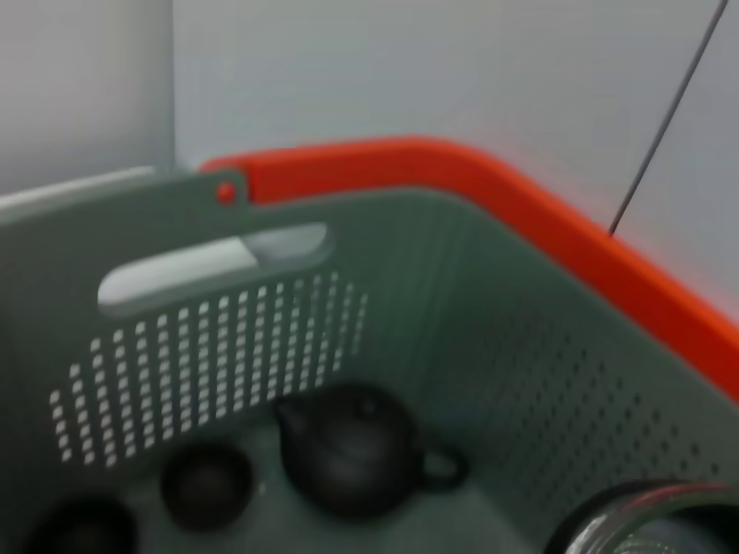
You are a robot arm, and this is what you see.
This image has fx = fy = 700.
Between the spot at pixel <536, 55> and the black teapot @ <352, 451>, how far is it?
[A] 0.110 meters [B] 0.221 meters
B
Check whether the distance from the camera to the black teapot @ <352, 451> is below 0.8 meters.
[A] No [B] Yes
B
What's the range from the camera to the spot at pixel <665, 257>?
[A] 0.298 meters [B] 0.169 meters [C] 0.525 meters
A
